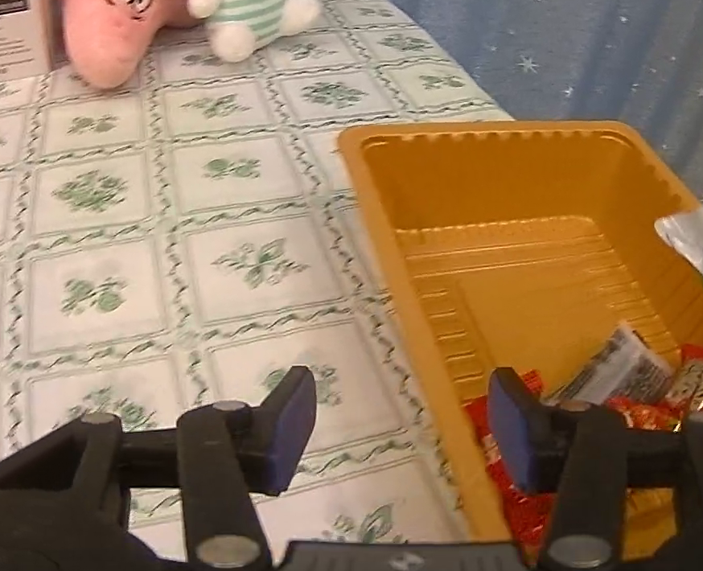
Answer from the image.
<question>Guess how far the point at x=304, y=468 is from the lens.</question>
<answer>276mm</answer>
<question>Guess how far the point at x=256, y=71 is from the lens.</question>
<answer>516mm</answer>
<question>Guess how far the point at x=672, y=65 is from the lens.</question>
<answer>912mm</answer>
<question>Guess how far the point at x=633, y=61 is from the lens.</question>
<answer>904mm</answer>
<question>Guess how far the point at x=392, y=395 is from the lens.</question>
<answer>309mm</answer>
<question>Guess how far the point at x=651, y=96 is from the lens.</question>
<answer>969mm</answer>
